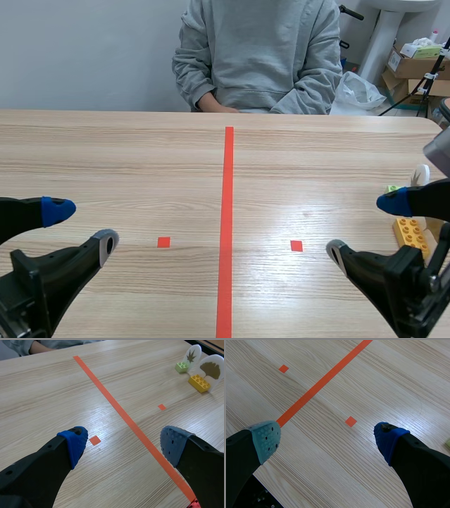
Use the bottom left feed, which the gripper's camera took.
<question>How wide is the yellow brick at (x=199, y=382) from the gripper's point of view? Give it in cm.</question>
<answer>~4.3 centimetres</answer>
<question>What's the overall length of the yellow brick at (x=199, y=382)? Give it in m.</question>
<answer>~0.067 metres</answer>
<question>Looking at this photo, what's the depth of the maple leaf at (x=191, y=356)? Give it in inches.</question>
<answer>~17.2 inches</answer>
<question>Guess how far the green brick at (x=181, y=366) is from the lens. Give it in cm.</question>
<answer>~45.4 centimetres</answer>
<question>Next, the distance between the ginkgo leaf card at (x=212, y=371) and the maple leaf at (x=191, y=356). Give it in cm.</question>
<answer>~8.6 centimetres</answer>
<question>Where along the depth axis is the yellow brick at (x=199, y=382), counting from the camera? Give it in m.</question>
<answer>~0.424 metres</answer>
